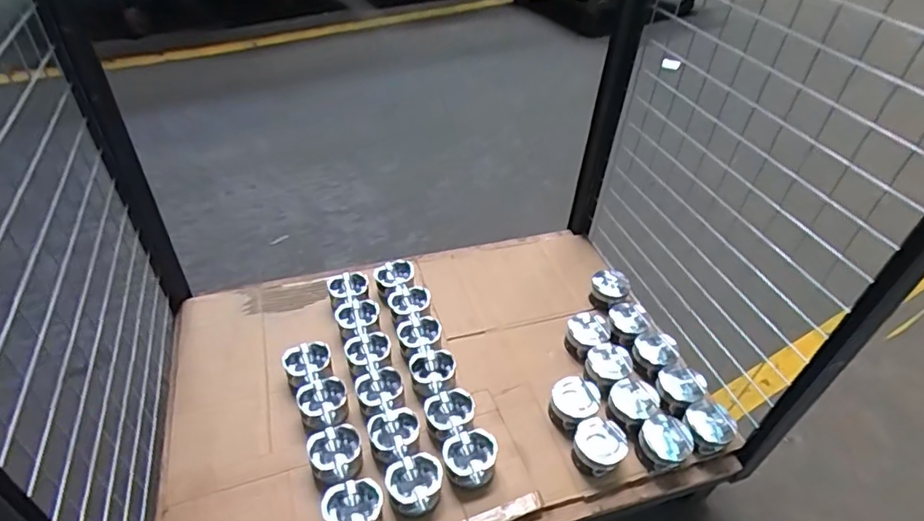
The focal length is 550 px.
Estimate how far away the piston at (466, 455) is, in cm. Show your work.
Opposite edges: (473, 429), (473, 489)
Actual size: about 10.1 cm
Apparent size = 489 - 429 = 60 px
Distance = focal length * actual size / apparent size = 550 * 10.1 / 60 = 92.6 cm
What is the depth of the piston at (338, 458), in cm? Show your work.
Opposite edges: (328, 427), (343, 481)
Actual size: about 9.4 cm
Apparent size = sqrt((343 - 328)^2 + (481 - 427)^2) = 56 px
Distance = focal length * actual size / apparent size = 550 * 9.4 / 56 = 92.3 cm
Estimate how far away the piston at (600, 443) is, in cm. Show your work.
Opposite edges: (599, 416), (599, 477)
Actual size: about 10.5 cm
Apparent size = 477 - 416 = 61 px
Distance = focal length * actual size / apparent size = 550 * 10.5 / 61 = 94.7 cm
